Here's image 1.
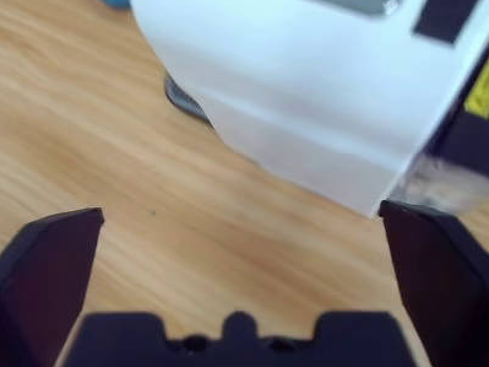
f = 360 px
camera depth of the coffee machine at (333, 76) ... 192 mm
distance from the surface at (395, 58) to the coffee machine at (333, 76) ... 31 mm
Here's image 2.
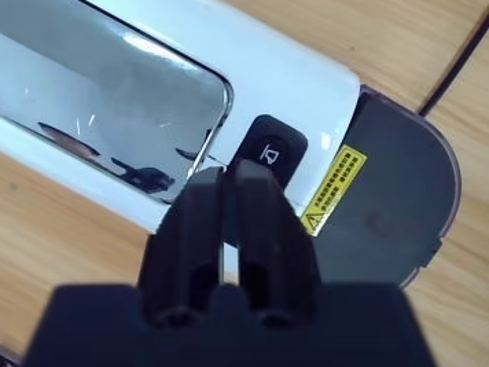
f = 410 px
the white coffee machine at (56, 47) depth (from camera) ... 136 mm
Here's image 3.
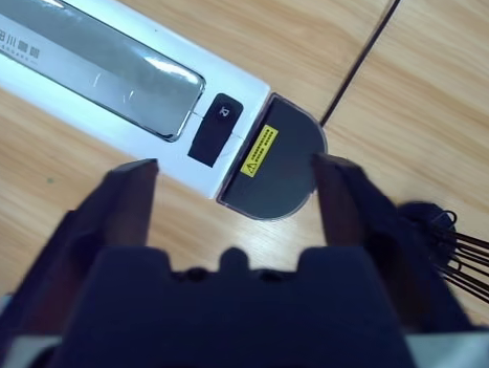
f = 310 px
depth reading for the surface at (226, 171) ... 214 mm
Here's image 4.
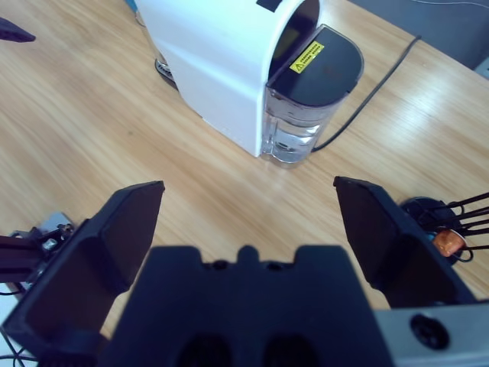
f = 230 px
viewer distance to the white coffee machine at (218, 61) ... 244 mm
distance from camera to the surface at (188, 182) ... 376 mm
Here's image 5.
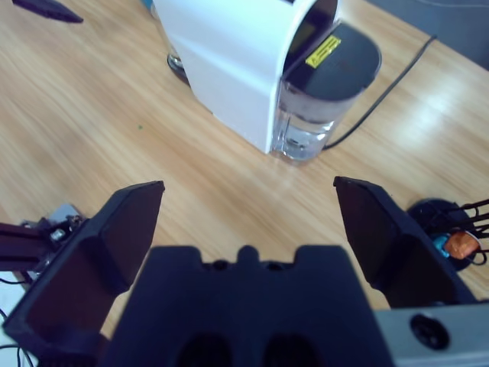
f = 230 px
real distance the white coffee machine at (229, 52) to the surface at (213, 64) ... 42 mm
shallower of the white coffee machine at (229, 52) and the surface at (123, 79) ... the white coffee machine at (229, 52)
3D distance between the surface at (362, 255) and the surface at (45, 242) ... 385 mm
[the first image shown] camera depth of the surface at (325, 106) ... 210 mm
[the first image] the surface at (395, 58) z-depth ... 170 mm
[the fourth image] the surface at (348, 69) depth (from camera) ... 230 mm
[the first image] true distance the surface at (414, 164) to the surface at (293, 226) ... 168 mm
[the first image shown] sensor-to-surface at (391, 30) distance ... 169 mm
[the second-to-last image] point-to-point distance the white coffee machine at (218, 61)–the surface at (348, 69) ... 136 mm
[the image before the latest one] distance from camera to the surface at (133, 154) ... 391 mm
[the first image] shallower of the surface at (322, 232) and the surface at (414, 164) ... the surface at (414, 164)
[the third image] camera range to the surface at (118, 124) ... 211 mm
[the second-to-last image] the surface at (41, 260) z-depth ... 297 mm
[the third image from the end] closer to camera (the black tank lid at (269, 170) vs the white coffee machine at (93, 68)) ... the white coffee machine
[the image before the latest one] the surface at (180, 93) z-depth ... 388 mm
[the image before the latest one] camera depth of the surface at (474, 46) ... 1417 mm
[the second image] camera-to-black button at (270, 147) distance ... 136 mm
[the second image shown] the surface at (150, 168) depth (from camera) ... 142 mm
